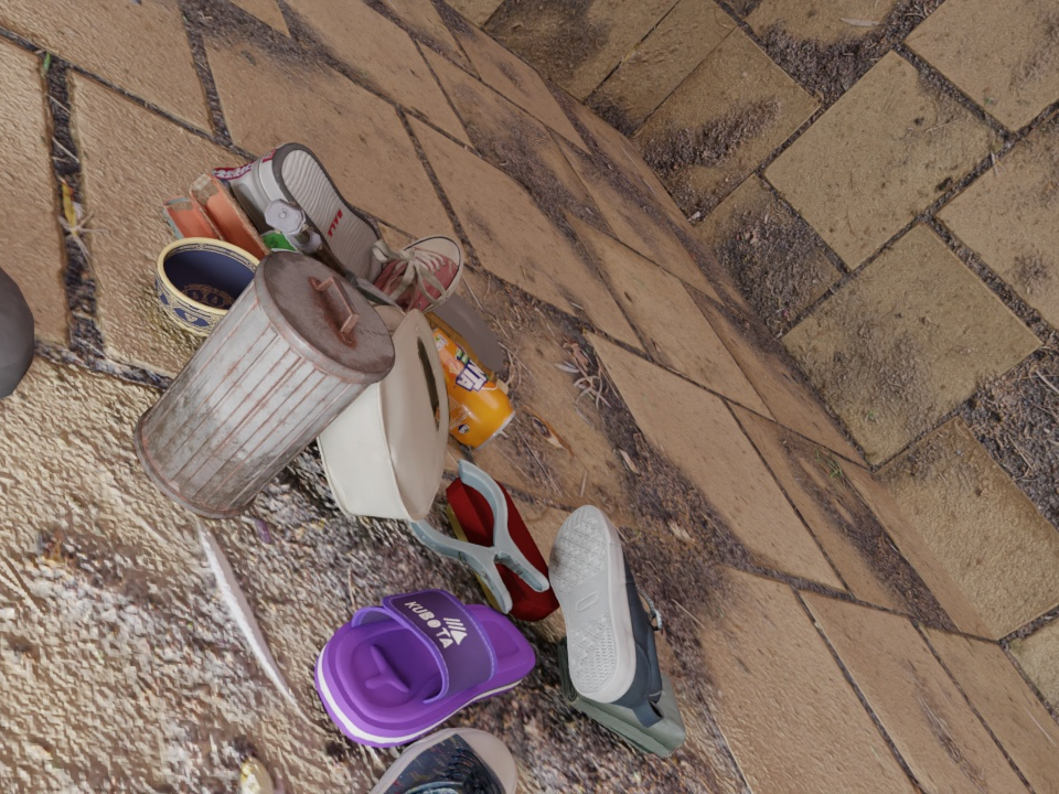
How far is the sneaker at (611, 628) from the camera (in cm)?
100.3
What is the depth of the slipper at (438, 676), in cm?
85.2
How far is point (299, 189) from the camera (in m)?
1.157
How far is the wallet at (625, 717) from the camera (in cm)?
102.7
